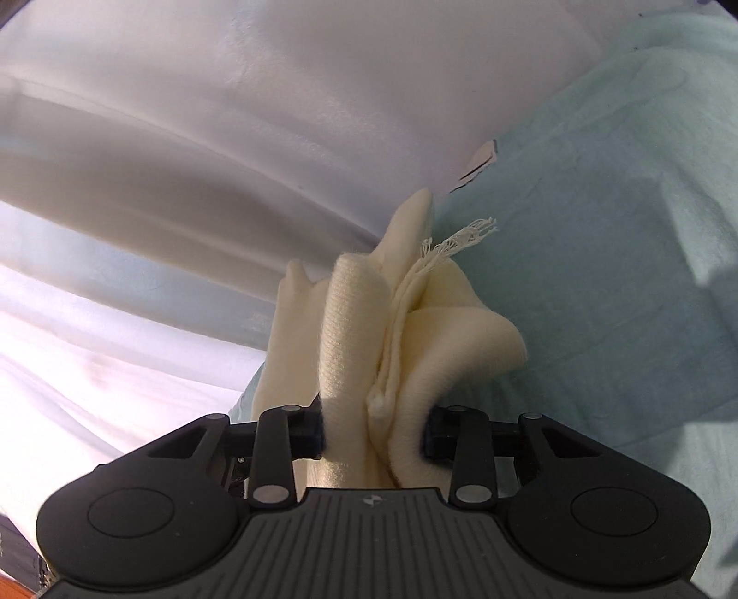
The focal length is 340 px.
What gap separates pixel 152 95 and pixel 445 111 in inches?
11.40

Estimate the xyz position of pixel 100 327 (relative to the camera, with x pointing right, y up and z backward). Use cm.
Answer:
(-53.0, -3.1, -51.2)

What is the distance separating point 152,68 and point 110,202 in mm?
163

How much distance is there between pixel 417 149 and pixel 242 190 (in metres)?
0.194

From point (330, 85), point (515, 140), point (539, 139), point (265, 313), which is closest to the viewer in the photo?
point (539, 139)

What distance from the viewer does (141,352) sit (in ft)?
1.918

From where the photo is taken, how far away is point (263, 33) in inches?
8.26

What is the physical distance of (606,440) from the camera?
0.363 feet

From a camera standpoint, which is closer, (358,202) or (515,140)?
(515,140)

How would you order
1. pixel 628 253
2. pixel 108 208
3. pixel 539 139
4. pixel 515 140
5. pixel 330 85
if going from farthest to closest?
pixel 108 208
pixel 330 85
pixel 515 140
pixel 539 139
pixel 628 253

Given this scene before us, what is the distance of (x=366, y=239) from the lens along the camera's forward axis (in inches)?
16.43

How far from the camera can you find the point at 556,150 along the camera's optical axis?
176 millimetres

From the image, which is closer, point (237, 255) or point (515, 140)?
point (515, 140)

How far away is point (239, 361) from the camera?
0.636 metres

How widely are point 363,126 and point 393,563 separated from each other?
337 mm

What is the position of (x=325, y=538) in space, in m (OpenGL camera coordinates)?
(-0.008, -0.036, -0.046)

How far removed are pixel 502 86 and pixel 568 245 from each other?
8.19 inches

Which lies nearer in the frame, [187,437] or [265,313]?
[187,437]

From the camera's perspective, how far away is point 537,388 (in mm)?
152

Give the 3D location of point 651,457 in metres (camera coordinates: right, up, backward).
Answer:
(0.106, -0.056, -0.090)

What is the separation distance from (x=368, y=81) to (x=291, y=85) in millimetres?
70

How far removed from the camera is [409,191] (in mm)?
367

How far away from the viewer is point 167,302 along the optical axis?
0.460m
